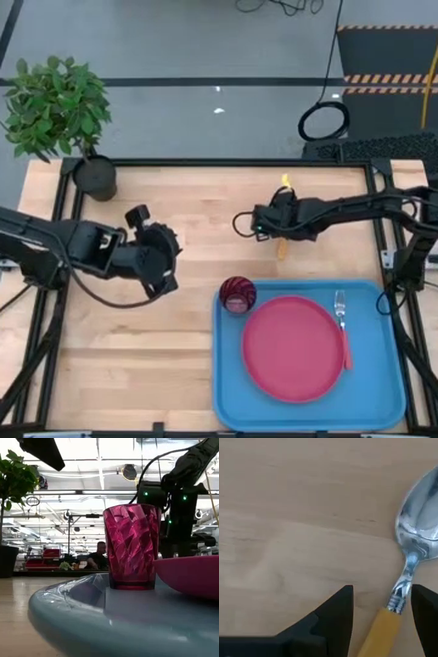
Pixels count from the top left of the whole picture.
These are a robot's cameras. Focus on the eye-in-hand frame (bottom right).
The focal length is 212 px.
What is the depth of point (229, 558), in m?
0.112
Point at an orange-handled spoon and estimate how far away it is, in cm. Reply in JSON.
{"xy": [425, 516], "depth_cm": 11.4}
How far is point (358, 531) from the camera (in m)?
0.120
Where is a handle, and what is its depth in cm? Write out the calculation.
Location: (380, 630)
Opposite edges: (365, 639), (389, 651)
Apparent span = √((389 − 365)² + (651 − 639)²) = 27 px
Real span ≈ 1.4 cm
Distance = focal length × real span ÷ apparent span = 212 × 1.4 ÷ 27 = 11.0 cm
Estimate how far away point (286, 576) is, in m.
0.113
